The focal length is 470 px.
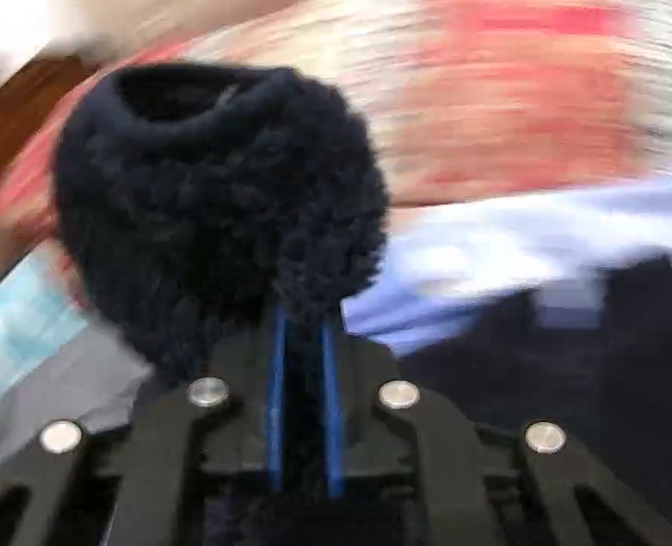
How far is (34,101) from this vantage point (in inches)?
36.60

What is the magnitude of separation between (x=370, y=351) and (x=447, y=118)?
0.385 meters

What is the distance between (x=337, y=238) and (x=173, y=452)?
0.055 meters

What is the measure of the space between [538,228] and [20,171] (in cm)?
75.2

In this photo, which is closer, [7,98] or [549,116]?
[549,116]

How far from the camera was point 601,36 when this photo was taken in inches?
13.90

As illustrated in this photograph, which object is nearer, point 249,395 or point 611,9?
point 249,395

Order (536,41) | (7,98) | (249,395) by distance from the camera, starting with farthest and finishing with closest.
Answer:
1. (7,98)
2. (536,41)
3. (249,395)

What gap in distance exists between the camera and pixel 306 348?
0.331 feet

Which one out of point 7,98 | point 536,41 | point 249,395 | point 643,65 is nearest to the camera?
point 249,395

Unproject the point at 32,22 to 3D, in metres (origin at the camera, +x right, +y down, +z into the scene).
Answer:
(-0.813, -0.639, 0.943)

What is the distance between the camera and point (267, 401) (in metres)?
0.081

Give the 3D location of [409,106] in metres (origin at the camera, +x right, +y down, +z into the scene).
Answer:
(0.075, -0.163, 0.447)

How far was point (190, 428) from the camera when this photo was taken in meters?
0.071

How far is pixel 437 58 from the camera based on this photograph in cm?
43.7

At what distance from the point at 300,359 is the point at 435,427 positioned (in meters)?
0.037

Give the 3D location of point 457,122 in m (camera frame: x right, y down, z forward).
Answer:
(0.117, -0.139, 0.423)

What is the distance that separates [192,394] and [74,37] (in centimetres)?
138.8

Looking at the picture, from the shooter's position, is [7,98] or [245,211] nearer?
[245,211]

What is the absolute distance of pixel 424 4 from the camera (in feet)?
1.484

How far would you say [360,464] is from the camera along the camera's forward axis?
0.230ft

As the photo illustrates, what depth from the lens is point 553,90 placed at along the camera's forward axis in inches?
14.94

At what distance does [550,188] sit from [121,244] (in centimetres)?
36.8
